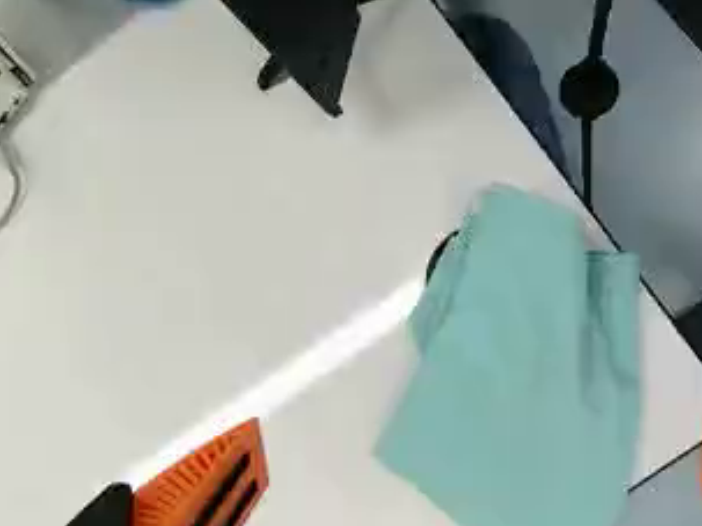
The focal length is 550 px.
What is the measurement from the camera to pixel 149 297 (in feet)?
1.648

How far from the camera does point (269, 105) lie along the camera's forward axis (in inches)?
19.46

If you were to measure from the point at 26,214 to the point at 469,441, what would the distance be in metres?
0.427

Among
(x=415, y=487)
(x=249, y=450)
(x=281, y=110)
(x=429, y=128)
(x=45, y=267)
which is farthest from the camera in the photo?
(x=45, y=267)

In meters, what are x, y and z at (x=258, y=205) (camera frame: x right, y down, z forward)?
(-0.070, -0.046, 0.484)

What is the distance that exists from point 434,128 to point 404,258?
0.106m

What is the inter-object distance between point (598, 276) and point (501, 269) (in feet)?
0.240

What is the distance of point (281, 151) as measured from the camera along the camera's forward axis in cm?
48.5

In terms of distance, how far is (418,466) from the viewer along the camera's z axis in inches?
15.61

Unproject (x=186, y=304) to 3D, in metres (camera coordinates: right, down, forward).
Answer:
(-0.128, 0.036, 0.491)

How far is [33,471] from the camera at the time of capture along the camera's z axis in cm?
51.0

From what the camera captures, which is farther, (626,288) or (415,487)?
(415,487)

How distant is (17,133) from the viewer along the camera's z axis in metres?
0.568

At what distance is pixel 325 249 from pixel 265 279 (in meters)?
0.055

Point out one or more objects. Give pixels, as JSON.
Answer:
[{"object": "pale cable", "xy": [17, 205]}]

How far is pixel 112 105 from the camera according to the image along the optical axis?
0.542 metres

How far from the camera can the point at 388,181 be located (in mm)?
451

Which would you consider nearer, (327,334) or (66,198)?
(327,334)
